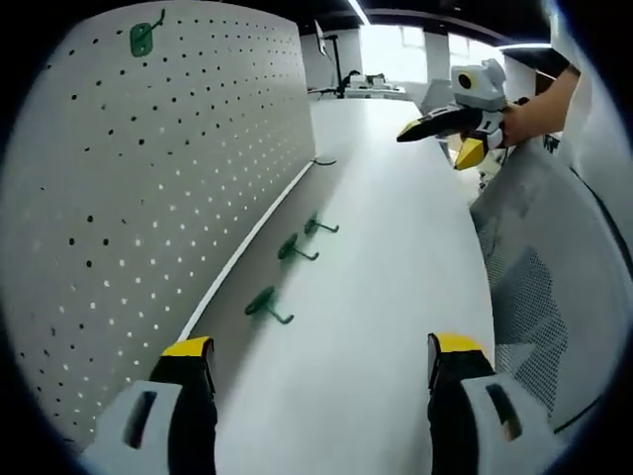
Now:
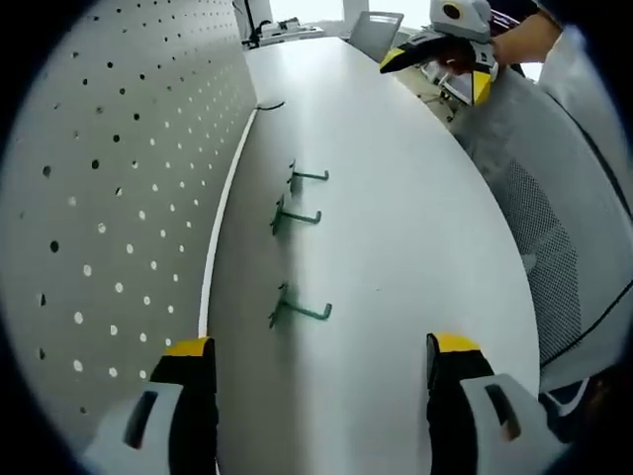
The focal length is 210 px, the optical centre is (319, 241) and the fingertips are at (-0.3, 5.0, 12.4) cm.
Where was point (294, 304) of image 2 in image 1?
[271, 306]
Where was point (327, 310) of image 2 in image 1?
[289, 318]
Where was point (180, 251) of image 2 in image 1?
[201, 260]
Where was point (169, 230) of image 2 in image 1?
[198, 242]
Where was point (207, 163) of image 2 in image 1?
[243, 205]
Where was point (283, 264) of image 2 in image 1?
[277, 279]
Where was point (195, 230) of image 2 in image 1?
[218, 249]
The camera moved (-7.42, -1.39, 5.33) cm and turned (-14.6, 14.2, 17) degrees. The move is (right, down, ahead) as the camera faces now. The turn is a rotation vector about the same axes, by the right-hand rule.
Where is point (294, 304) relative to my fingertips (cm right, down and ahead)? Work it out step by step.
Match in image 1: (271, 306)
Lens distortion: small
Corrected for the turn = (271, 306) rotated by (14.6, -14.2, -17) degrees = (231, 273)
Parallax in x = 231 - 294 = -63 px
Pixels from centre = 231 - 319 = -88 px
Depth = (focal length * move right - pixels from centre * move ahead) / parallax = (210 * (-7.42) - (-88) * 5.33) / (-63) = (-1558.2 - (-469.04)) / (-63) = -1089.16 / (-63) = 17.3 cm
Right of the camera = (x - centre x) * depth / focal length = (294 - 319) * 17.3 / 210 = -2.1 cm
Down from the camera = (y - centre y) * depth / focal length = (304 - 241) * 17.3 / 210 = 5.2 cm
From the fingertips = (right, down, depth) - fingertips = (-2.1, 5.2, 17.3) - (-0.3, 5.0, 12.4) = (-1.8, 0.2, 4.9) cm
Would the fingertips close on that exact spot? no
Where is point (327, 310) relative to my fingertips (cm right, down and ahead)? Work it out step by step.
Match in image 1: (289, 318)
Lens distortion: small
Corrected for the turn = (289, 318) rotated by (14.6, -14.2, -17) degrees = (254, 277)
Parallax in x = 254 - 327 = -73 px
Pixels from centre = 254 - 319 = -65 px
Depth = (focal length * move right - pixels from centre * move ahead) / parallax = (210 * (-7.42) - (-65) * 5.33) / (-73) = (-1558.2 - (-346.45)) / (-73) = -1211.75 / (-73) = 16.6 cm
Right of the camera ~ 0.7 cm
Down from the camera ~ 5.6 cm
From the fingertips = (right, down, depth) - fingertips = (0.7, 5.6, 16.6) - (-0.3, 5.0, 12.4) = (1.0, 0.6, 4.2) cm
Would the fingertips close on that exact spot? no
